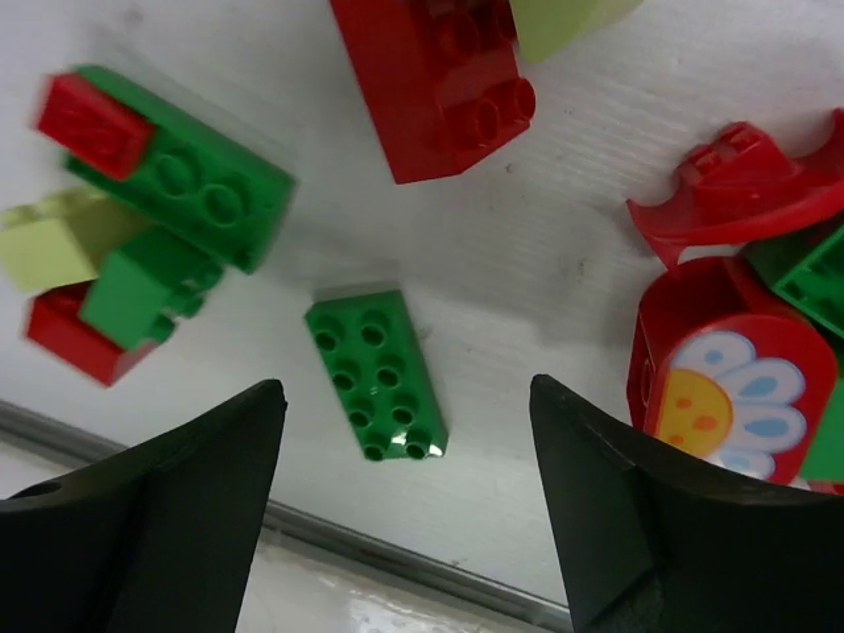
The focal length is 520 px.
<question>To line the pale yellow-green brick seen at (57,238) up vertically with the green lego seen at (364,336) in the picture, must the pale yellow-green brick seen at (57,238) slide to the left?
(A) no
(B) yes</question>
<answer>(A) no</answer>
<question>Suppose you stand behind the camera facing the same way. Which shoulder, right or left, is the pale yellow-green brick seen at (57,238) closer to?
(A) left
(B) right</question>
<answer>(A) left</answer>
